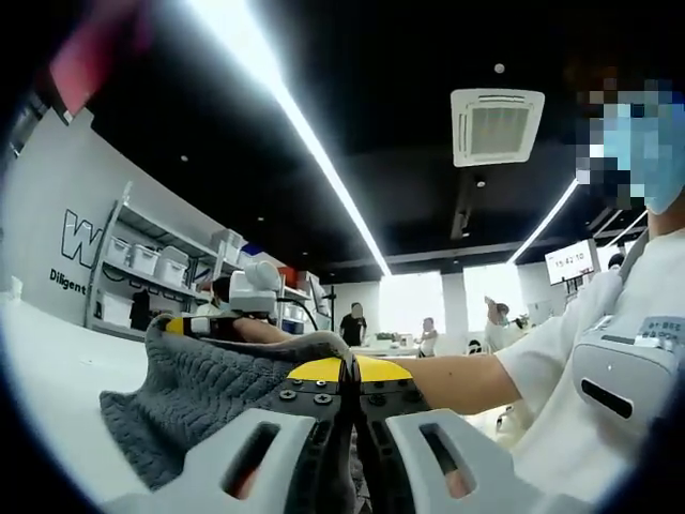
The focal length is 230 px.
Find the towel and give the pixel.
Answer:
[188,402]

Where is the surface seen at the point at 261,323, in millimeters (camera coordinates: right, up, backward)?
(-107, -86, -264)

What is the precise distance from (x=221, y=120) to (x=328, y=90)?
109.6 cm

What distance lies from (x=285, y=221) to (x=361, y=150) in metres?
1.84

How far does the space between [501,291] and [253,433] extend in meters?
6.57

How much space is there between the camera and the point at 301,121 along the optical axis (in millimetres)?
1638

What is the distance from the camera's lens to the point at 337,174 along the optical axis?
8.363 ft

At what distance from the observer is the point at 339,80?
4.675ft

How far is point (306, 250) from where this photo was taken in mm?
4603

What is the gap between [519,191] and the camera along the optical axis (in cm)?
240.4

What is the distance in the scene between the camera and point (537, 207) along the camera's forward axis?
265.6 centimetres

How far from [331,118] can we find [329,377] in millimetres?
2197

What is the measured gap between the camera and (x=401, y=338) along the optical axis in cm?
368.0

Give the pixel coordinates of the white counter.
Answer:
(54, 359)

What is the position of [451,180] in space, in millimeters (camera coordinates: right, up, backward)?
(1317, 949, -2516)

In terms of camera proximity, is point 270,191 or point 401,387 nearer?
point 401,387

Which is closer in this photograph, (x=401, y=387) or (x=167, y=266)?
(x=401, y=387)

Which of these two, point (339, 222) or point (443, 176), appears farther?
point (339, 222)

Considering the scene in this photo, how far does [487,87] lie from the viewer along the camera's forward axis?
116.1cm
